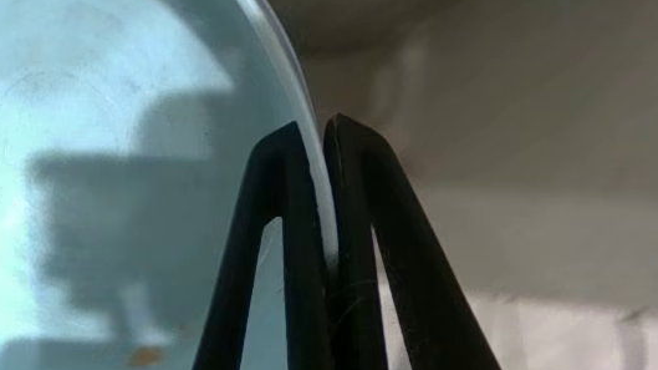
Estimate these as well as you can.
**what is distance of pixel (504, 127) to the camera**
23.3 inches

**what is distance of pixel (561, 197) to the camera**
20.8 inches

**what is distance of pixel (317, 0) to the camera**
21.2 inches

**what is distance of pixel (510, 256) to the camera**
22.3 inches

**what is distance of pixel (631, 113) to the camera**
19.2 inches

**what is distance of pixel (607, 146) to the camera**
19.7 inches

